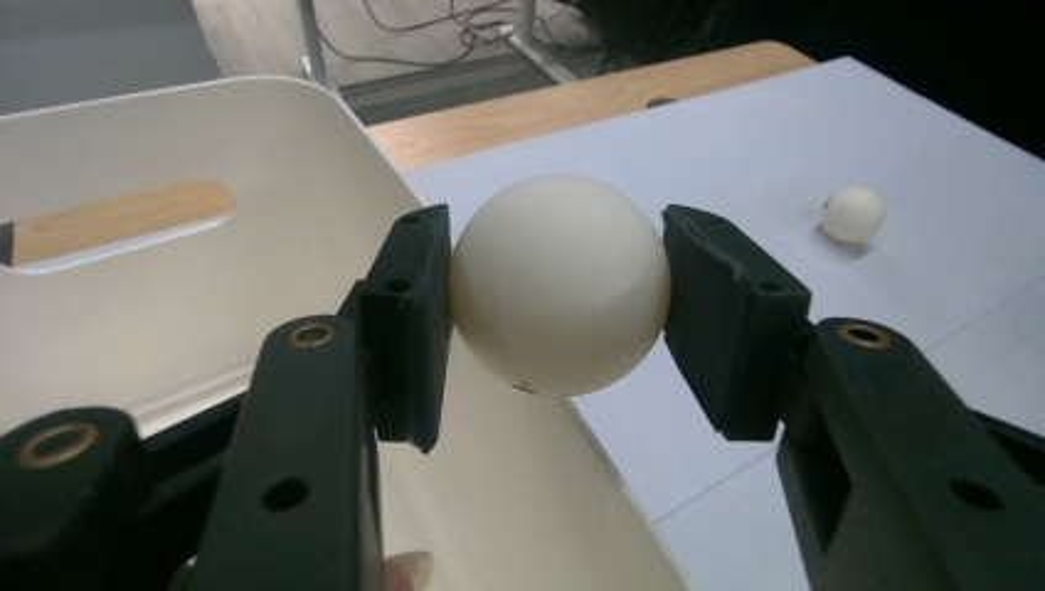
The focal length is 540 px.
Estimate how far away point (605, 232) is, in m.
0.099
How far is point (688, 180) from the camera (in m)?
0.427
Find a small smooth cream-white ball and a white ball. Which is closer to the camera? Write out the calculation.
Small smooth cream-white ball: pixel (560, 277), depth ≈ 9.6 cm
White ball: pixel (853, 208), depth ≈ 36.8 cm
Compare the depths: 9.6 < 36.8
Closer: small smooth cream-white ball
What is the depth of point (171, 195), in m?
0.371
